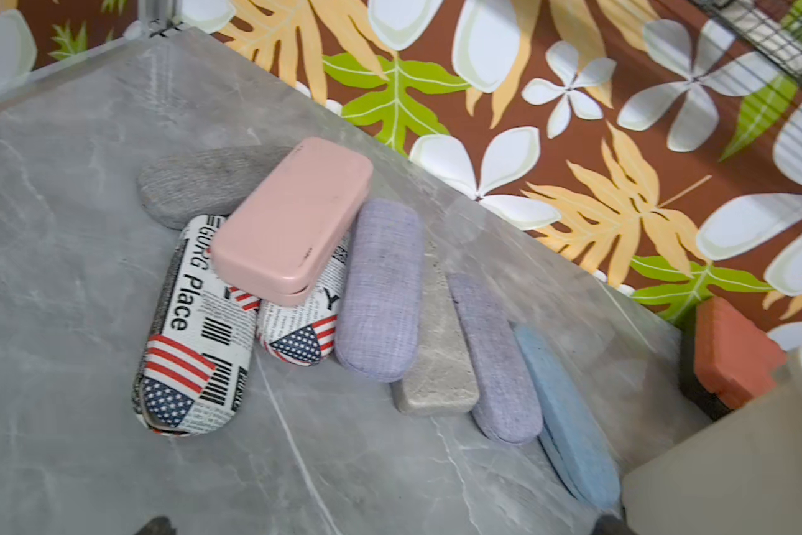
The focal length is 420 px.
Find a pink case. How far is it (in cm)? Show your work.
Pixel: (274, 243)
Edge pixels: (252, 193), (337, 244)
Size in the image = √((337 − 252)² + (244 − 193)²) = 99 px
Actual size ≈ 7.3 cm
Depth = focal length × actual size / size in the image = 420 × 7.3 / 99 = 31.0 cm
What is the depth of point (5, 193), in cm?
29.2
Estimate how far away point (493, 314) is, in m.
0.393
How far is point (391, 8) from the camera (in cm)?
48.7
